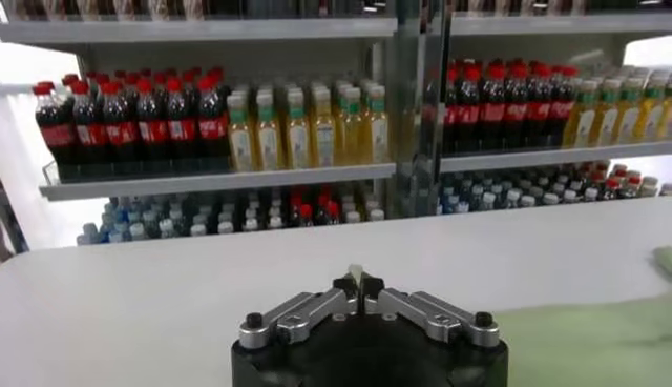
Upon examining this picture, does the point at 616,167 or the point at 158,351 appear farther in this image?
the point at 616,167

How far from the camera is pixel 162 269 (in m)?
0.376

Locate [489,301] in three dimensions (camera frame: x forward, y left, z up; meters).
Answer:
(0.322, -0.143, -0.095)

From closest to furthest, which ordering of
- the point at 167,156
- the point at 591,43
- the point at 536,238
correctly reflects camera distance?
the point at 536,238 → the point at 167,156 → the point at 591,43

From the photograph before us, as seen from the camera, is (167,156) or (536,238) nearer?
(536,238)

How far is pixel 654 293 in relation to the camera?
32.6 centimetres

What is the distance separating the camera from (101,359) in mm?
268

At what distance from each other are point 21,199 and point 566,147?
2.130 m

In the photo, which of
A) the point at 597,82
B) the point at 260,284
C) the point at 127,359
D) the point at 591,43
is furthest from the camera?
the point at 591,43

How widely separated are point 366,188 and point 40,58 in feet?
4.355

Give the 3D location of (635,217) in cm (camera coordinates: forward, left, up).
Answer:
(46.4, -40.6, -2.4)

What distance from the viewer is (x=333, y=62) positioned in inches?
45.25

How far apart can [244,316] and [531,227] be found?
1.205 ft

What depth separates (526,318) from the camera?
0.980 feet

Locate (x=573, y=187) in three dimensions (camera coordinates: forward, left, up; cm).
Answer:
(113.0, -78.2, 3.7)

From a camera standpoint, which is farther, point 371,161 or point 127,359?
point 371,161

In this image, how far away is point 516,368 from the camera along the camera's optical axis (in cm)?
25.2

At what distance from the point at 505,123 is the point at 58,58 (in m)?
1.597

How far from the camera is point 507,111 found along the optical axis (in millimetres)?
957

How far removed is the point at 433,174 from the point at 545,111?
40.7 cm

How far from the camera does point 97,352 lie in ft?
0.898

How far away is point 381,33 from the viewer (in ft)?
2.719

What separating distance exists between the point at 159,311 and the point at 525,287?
0.350 m
